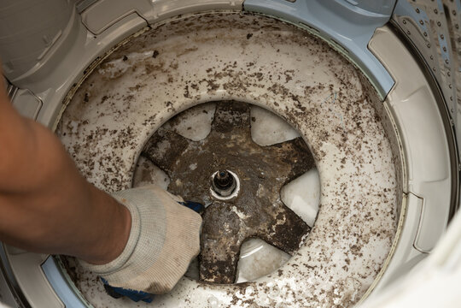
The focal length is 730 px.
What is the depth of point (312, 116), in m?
0.96
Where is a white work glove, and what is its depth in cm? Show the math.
Location: (153, 242)
Endpoints: (132, 289), (173, 196)
Size in the image = √((173 - 132)² + (289 - 196)²) = 102 px
Real size ≈ 11.5 cm
Distance = focal length · real size / size in the image = 730 · 11.5 / 102 = 82.3 cm
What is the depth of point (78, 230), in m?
0.68
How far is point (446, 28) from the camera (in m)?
0.75
